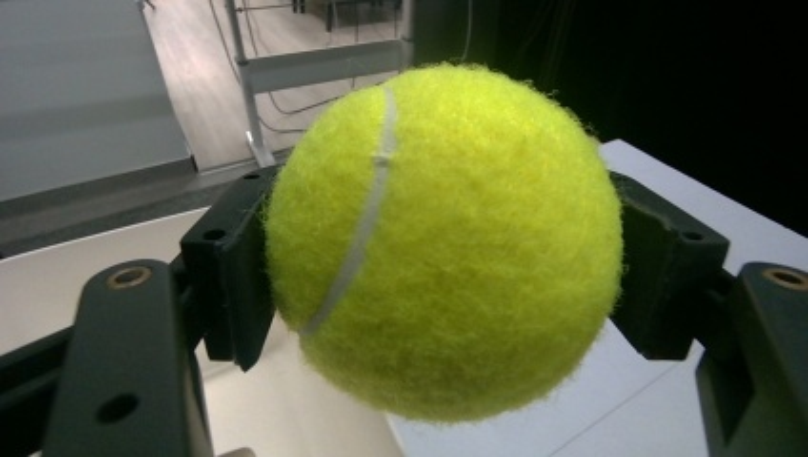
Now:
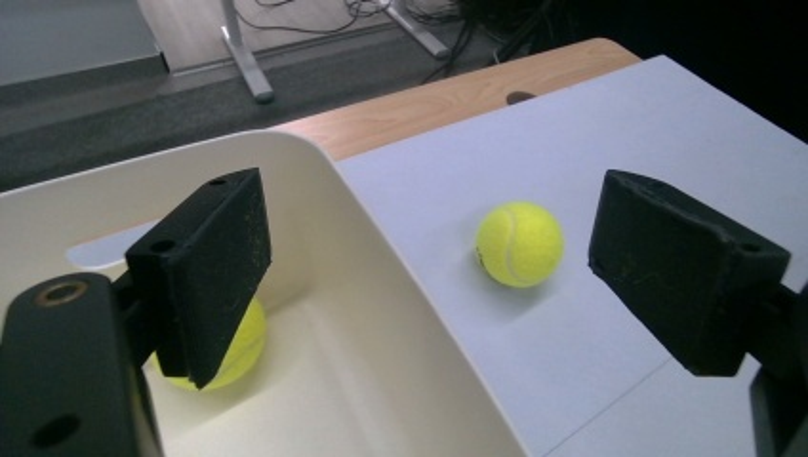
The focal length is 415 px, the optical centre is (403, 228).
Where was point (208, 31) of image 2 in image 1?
[235, 136]
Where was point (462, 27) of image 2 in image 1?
hidden
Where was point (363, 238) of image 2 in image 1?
hidden
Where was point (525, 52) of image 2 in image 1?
hidden
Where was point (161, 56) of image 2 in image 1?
[191, 158]
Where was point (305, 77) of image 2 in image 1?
hidden
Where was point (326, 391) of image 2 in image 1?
[288, 434]
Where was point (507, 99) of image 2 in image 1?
hidden
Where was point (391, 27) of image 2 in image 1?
hidden
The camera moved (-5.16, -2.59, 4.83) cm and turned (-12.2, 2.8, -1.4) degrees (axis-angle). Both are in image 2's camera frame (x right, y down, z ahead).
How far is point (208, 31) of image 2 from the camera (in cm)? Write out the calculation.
In image 1: (235, 136)
Lens distortion: small
With the camera's turn undone = (235, 136) rotated by (12.2, -2.8, 1.4) degrees = (200, 29)
Parallax in x = 200 - 208 = -8 px, too small to triangulate
Estimated depth ~ 176.9 cm
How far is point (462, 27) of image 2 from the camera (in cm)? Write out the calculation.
In image 1: hidden, so can't triangulate
Estimated depth ~ 197.4 cm
